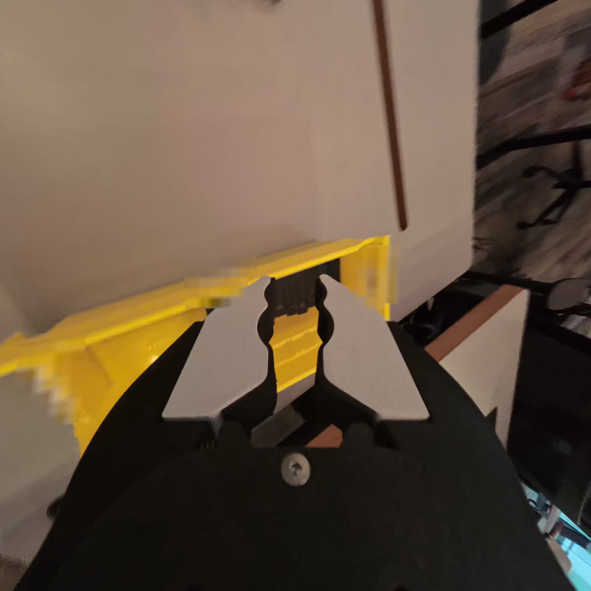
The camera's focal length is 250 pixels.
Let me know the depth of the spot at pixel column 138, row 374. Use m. Estimated at 0.257 metres.
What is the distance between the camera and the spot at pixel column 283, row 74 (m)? Its depth is about 0.238 metres.
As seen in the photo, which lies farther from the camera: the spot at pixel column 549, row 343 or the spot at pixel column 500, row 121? The spot at pixel column 500, row 121, it's more distant.
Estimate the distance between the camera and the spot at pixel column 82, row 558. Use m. 0.039 metres.
